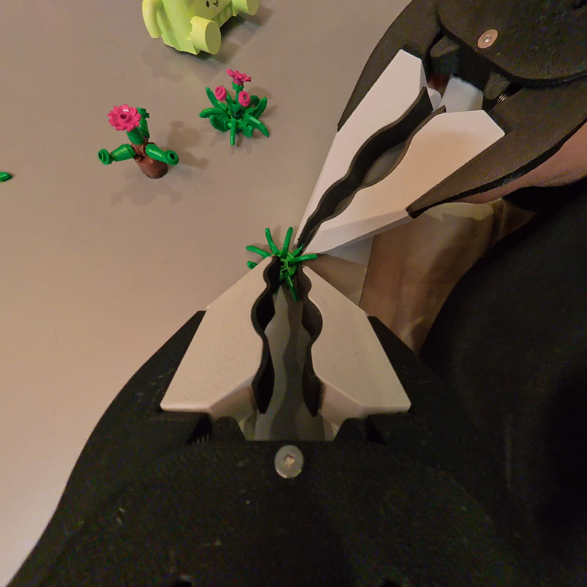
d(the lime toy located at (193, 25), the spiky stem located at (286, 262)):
0.165 meters
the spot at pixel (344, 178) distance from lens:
0.126 meters
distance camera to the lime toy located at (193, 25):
0.159 meters
